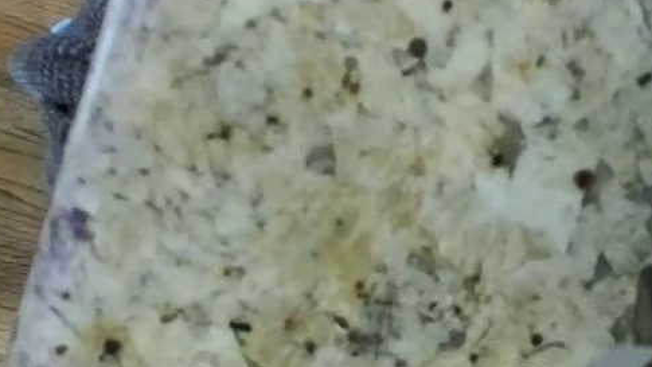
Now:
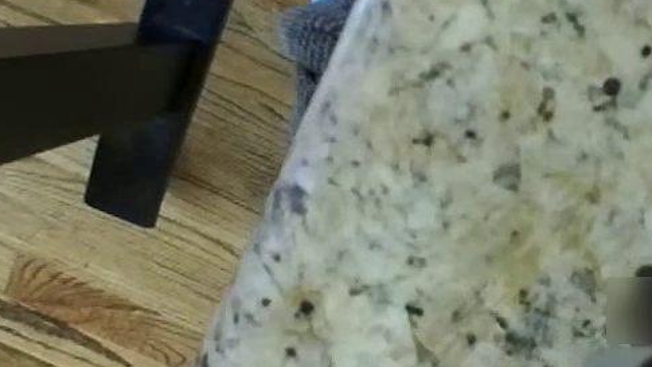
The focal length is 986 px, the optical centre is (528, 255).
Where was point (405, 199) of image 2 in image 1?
[209, 203]
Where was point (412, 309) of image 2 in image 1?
[237, 326]
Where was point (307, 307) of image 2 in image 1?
[112, 346]
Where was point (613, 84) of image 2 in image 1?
[419, 44]
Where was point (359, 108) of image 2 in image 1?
[138, 108]
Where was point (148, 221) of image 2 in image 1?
out of view
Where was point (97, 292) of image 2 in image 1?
out of view
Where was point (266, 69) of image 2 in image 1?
out of view
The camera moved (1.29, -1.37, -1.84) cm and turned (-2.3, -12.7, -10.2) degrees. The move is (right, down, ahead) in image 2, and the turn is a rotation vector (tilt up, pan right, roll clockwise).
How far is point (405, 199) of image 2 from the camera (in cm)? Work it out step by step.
Same point in image 1: (209, 203)
Lens distortion: small
Corrected for the turn = (209, 203) rotated by (2.3, 12.7, 10.2) degrees = (453, 132)
Parallax in y = 132 - 199 = -67 px
Pixels from centre = 132 - 255 = -123 px
Depth = (focal length * move down - pixels from centre * move ahead) / parallax = (986 * (-1.37) - (-123) * (-1.84)) / (-67) = (-1350.82 - 226.32) / (-67) = -1577.14 / (-67) = 23.5 cm
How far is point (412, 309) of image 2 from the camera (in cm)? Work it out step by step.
Same point in image 1: (237, 326)
Lens distortion: small
Corrected for the turn = (237, 326) rotated by (2.3, 12.7, 10.2) degrees = (459, 253)
Parallax in y = 253 - 309 = -56 px
Pixels from centre = 253 - 255 = -2 px
Depth = (focal length * move down - pixels from centre * move ahead) / parallax = (986 * (-1.37) - (-2) * (-1.84)) / (-56) = (-1350.82 - 3.68) / (-56) = -1354.5 / (-56) = 24.2 cm
